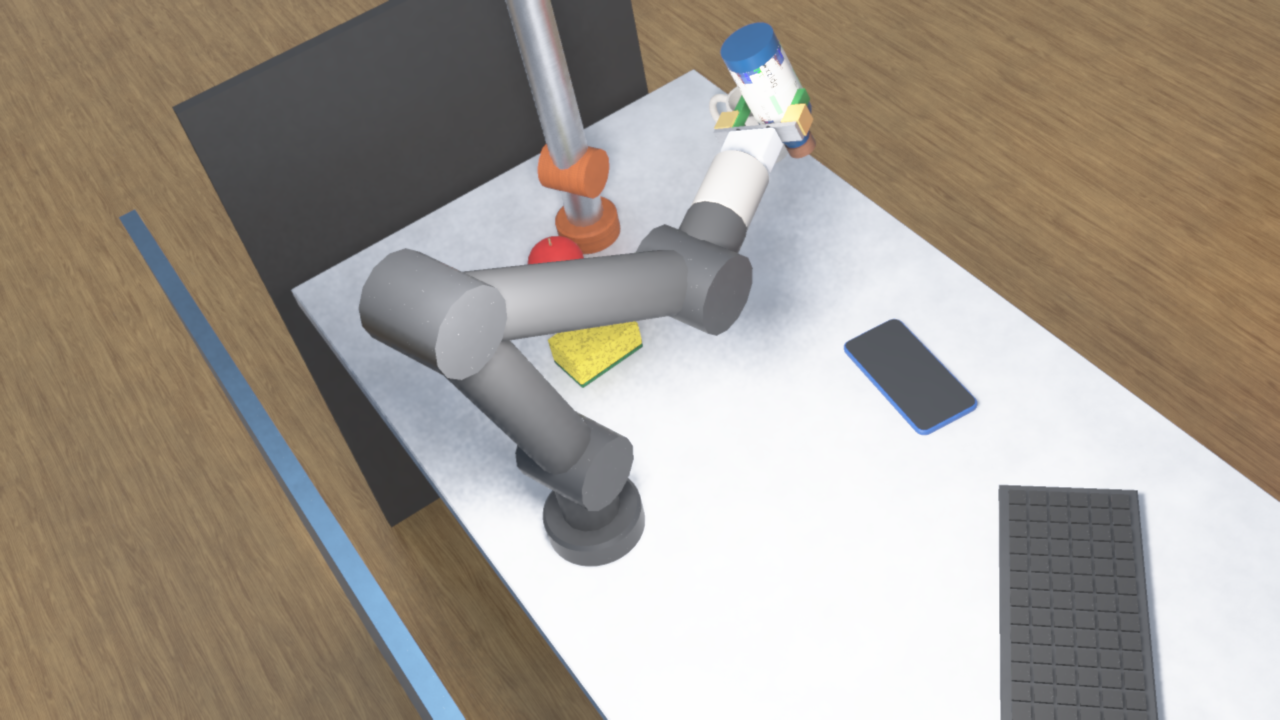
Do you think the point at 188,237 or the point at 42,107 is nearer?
the point at 188,237

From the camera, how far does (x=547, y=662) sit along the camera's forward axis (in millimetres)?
2101

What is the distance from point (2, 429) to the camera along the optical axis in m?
2.64

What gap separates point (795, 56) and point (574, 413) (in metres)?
1.99

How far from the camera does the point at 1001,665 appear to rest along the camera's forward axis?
3.922 feet

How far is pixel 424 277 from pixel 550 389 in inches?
8.02

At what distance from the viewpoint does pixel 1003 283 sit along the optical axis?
8.130ft

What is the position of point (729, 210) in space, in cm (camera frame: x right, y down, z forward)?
(8.2, -13.7, 123.1)

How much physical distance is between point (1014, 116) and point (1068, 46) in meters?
0.26

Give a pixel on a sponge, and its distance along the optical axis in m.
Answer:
[594,350], 1.493 m

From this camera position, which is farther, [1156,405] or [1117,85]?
[1117,85]

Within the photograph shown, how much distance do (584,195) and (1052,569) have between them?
0.68m

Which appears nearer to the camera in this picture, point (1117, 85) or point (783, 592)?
point (783, 592)

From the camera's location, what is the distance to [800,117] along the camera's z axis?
4.218 ft

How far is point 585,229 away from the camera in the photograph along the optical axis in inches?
64.45

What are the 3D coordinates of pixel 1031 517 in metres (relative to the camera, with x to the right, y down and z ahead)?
(0.376, 0.151, 1.288)

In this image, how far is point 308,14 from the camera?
348.8 centimetres

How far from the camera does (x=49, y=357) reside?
2762mm
